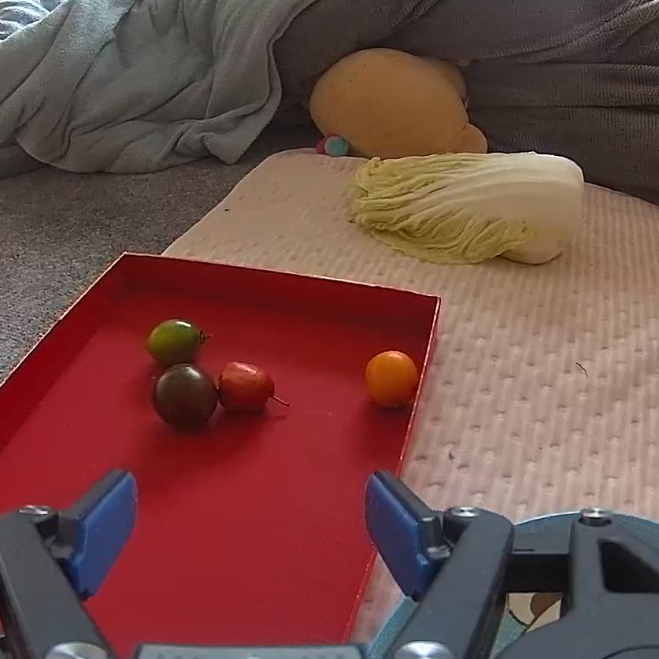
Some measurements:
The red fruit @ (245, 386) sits 33.8 centimeters from the camera.
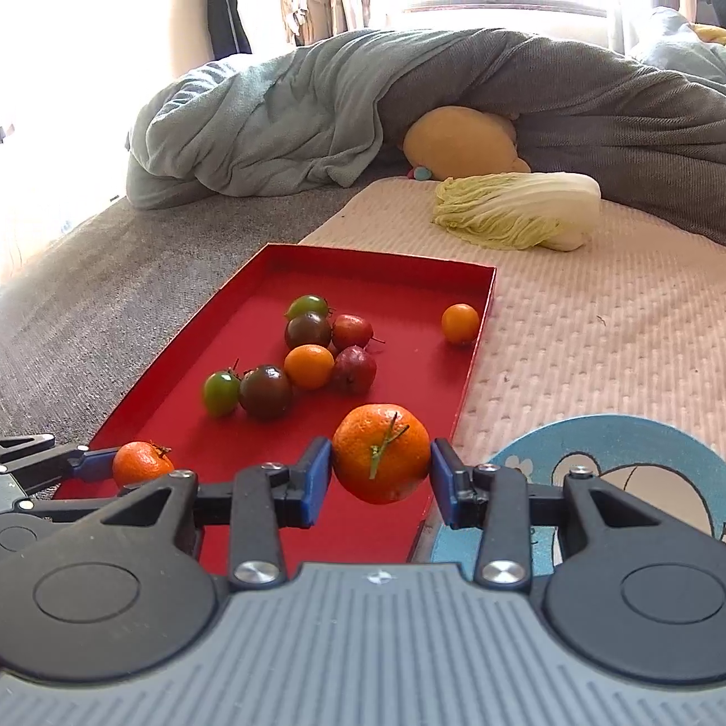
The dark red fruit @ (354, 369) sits 29.2 centimeters from the camera.
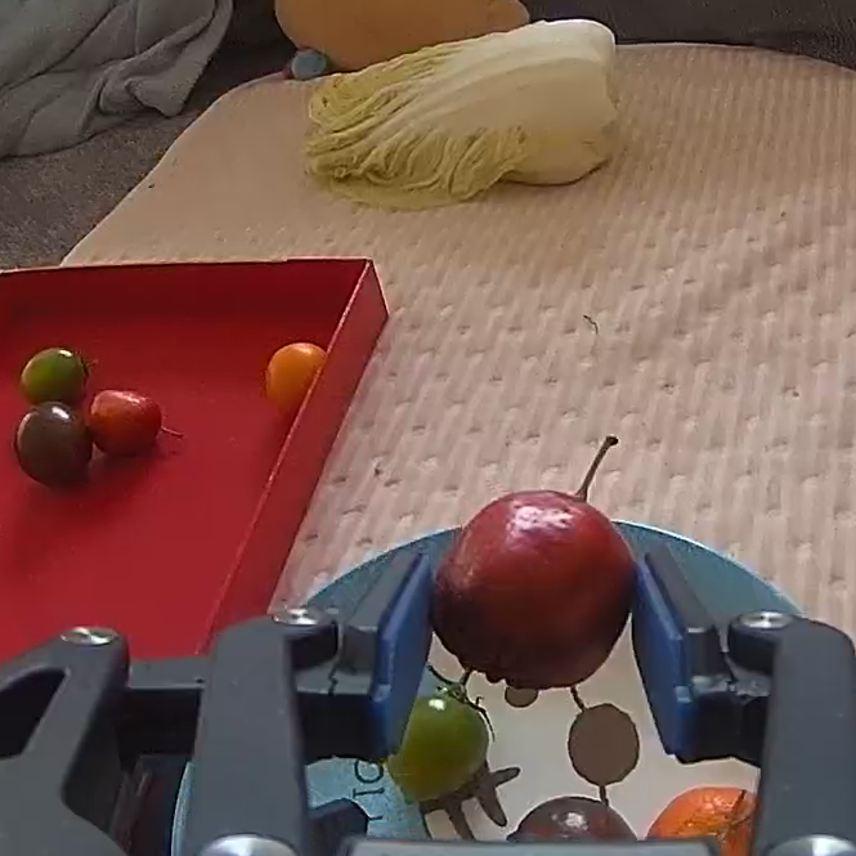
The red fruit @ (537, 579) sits 13.0 centimeters from the camera.
